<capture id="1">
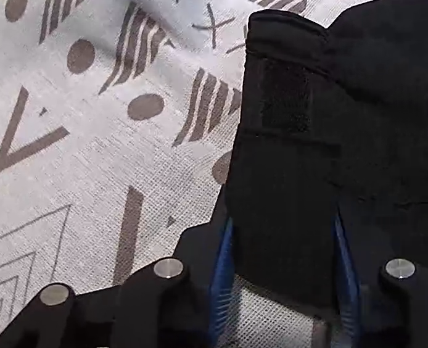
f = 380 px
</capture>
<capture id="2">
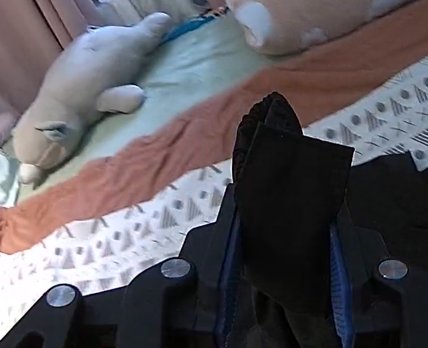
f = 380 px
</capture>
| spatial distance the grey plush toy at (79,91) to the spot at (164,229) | 21.7 inches |
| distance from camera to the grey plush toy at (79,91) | 38.1 inches |
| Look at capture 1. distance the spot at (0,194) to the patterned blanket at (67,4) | 3.4 inches |
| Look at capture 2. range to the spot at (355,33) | 27.6 inches |
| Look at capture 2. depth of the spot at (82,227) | 26.9 inches |
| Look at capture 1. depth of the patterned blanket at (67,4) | 6.0 inches |
